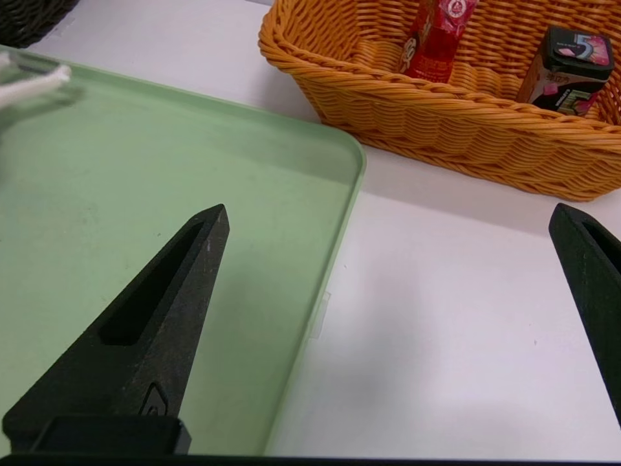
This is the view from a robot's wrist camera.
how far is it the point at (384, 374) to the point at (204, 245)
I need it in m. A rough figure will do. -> About 0.16 meters.
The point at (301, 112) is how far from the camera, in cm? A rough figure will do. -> Somewhere near 35 centimeters.
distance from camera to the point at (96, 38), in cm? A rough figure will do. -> Roughly 40 centimeters.
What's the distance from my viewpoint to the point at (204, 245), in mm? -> That's 111 millimeters.
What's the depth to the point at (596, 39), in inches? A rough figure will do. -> Roughly 10 inches from the viewpoint.
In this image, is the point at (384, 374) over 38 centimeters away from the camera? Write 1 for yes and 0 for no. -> 0
